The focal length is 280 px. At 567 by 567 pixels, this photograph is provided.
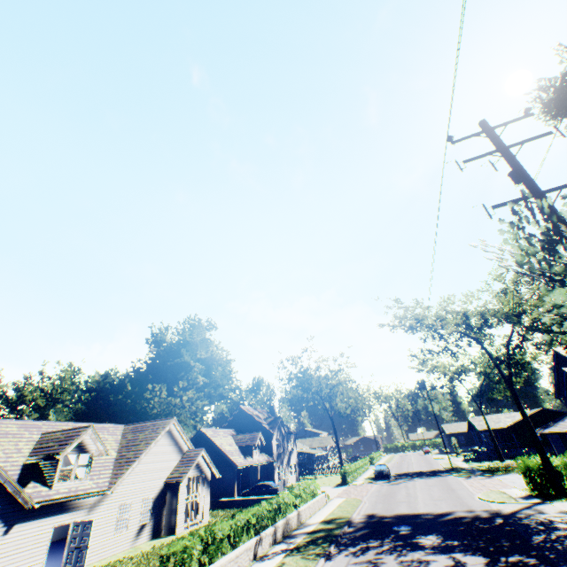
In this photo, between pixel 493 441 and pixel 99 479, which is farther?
pixel 493 441

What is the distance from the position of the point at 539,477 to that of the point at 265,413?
37963 mm

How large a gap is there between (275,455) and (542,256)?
44.2m

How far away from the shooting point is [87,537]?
1546 centimetres

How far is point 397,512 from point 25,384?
70.3 metres

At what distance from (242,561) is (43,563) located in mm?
10274

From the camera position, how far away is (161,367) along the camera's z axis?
2822 inches

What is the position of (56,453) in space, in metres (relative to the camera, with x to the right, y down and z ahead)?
(-12.73, 9.50, 15.88)

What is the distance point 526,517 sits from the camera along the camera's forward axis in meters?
15.7

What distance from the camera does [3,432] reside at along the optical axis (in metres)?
17.1

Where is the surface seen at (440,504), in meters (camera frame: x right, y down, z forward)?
(11.61, 16.32, 20.94)

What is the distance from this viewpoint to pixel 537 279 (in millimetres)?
5258

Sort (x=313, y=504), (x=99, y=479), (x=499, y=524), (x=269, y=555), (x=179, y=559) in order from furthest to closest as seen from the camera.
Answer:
(x=313, y=504) > (x=99, y=479) > (x=499, y=524) > (x=269, y=555) > (x=179, y=559)

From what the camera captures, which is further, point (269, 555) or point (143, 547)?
point (143, 547)

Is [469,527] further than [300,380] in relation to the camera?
No

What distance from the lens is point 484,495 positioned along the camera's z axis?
861 inches

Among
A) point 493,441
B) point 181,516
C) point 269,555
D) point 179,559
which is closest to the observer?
point 179,559

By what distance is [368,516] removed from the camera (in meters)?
19.8

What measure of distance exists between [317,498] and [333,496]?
644cm

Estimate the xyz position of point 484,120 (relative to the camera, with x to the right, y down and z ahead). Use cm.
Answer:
(573, -465, 810)

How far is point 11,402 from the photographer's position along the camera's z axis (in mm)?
52938

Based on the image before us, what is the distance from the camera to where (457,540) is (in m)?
13.6

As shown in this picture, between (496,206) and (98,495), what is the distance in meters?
24.6
